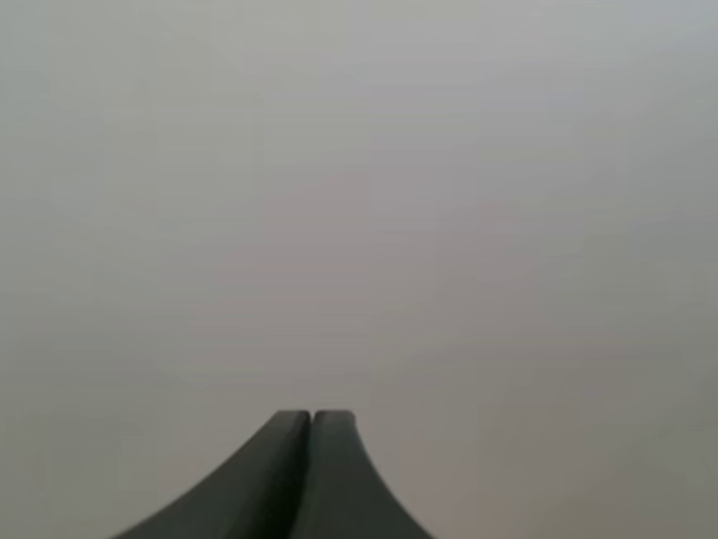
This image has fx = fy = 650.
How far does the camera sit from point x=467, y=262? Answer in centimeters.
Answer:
53.3 cm
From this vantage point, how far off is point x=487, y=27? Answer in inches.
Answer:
19.8 in
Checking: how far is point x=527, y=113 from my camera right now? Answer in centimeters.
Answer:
51.2 cm
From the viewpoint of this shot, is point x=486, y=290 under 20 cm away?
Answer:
no
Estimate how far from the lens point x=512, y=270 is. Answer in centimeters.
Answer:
53.3 cm
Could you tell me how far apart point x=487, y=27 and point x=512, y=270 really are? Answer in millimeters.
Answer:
194 mm
